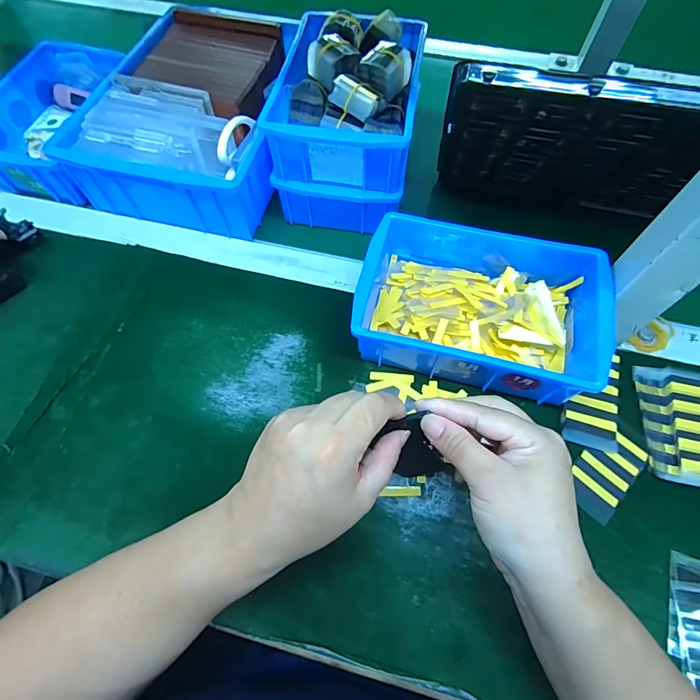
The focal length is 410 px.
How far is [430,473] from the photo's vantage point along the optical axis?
330mm

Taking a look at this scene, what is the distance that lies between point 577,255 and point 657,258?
0.08 meters

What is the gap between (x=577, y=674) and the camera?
20.9 centimetres

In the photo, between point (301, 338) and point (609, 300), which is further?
point (301, 338)

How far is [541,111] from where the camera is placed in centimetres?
28.6

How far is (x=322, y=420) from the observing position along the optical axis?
22.2 cm

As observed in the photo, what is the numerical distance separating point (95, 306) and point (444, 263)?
35.5 cm

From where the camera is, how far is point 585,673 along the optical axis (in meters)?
0.20

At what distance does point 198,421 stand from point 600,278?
362mm

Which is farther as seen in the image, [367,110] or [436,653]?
[367,110]

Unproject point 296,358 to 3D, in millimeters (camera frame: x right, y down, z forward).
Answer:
(-50, 8, 381)

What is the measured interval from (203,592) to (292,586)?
9.7cm

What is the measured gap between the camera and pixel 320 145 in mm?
360

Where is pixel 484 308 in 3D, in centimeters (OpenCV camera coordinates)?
(12.5, -3.9, 37.6)

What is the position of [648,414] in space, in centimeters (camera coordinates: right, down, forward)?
(25.8, 5.6, 35.0)

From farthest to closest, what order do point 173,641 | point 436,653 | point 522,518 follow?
point 436,653, point 173,641, point 522,518

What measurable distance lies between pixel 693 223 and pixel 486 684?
0.33m

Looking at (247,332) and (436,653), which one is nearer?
(436,653)

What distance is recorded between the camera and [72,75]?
51.3 centimetres

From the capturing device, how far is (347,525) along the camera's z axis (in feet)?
0.75

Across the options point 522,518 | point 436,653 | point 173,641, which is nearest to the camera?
point 522,518

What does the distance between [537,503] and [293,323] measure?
0.27 metres

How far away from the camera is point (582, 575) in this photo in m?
0.20
